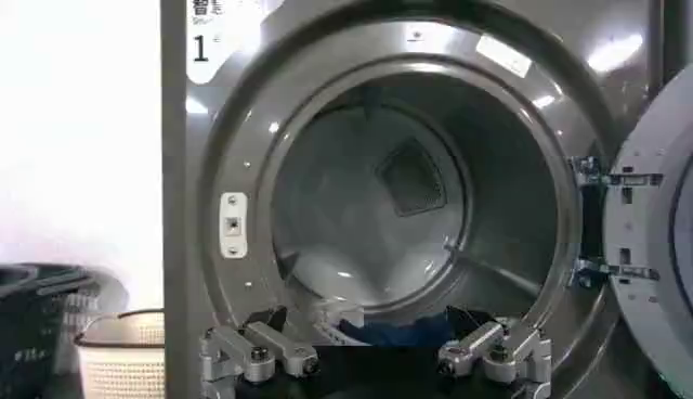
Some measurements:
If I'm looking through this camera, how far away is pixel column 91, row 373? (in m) I'd say 0.133 m.
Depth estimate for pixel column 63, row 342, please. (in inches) I'd estimate 6.1 in.
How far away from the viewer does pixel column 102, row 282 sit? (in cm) Around 17.1 cm.
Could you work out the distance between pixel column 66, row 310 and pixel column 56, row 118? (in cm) I get 8.8 cm.
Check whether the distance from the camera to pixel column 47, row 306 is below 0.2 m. Yes
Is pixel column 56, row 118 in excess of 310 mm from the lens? No
